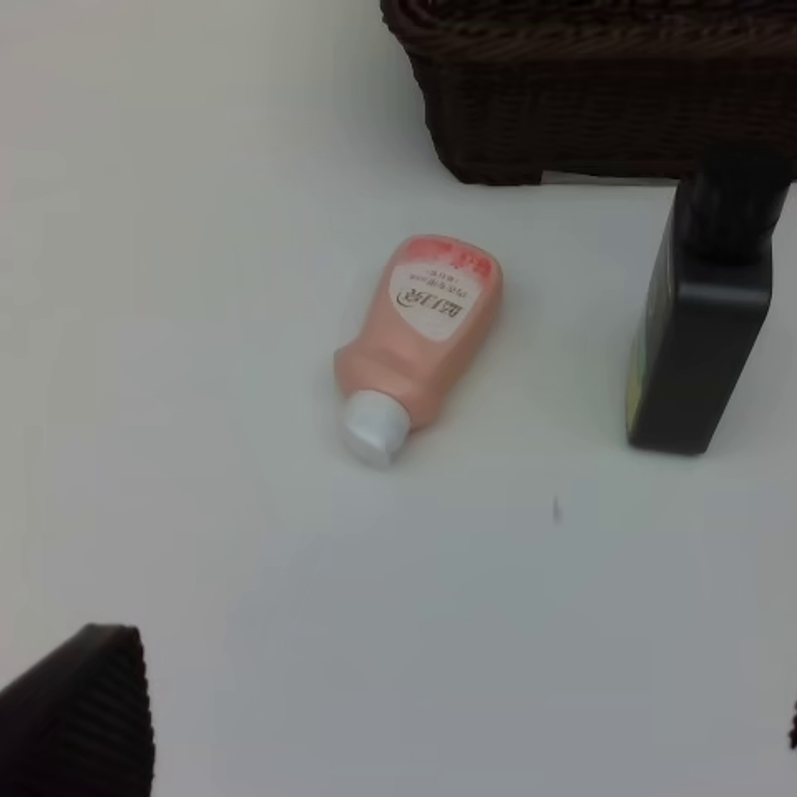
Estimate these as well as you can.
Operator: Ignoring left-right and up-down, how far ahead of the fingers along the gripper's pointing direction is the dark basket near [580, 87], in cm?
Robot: 39 centimeters
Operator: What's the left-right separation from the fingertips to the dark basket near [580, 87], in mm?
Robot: 61 millimeters right
